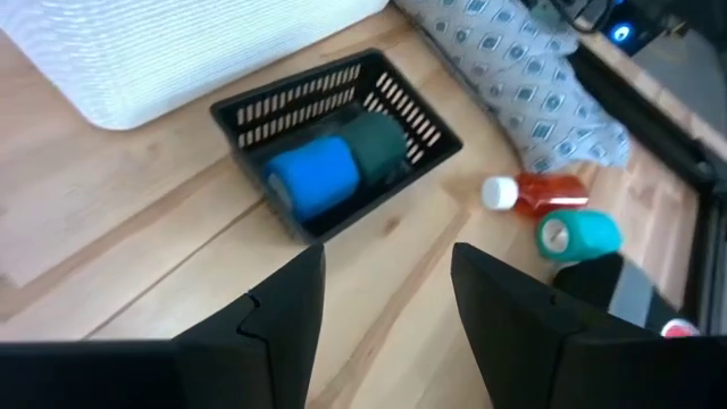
[request] From the viewpoint of someone looking back toward the camera, is the white cap near 499,193 on their right or left?
1: right
2: left
[reply] 2
[request] When adding a border on one side to centre the white cap near 499,193, which side is left without a border, right or left?
1: right
2: left
[reply] 2
